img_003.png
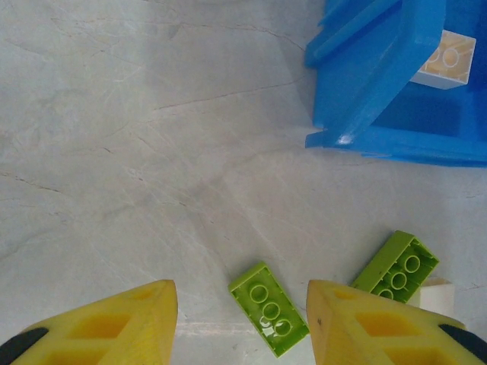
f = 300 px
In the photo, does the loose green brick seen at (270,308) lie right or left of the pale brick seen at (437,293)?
left

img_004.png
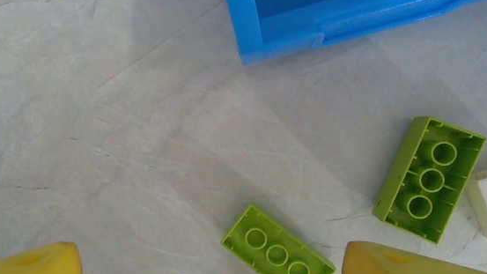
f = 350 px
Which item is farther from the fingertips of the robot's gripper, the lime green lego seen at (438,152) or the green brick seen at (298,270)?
lime green lego

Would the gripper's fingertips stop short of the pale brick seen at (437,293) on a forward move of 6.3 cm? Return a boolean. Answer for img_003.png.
True

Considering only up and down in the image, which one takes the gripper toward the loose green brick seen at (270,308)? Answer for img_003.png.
down

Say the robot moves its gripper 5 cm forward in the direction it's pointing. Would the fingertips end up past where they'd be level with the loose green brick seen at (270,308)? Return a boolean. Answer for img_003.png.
False

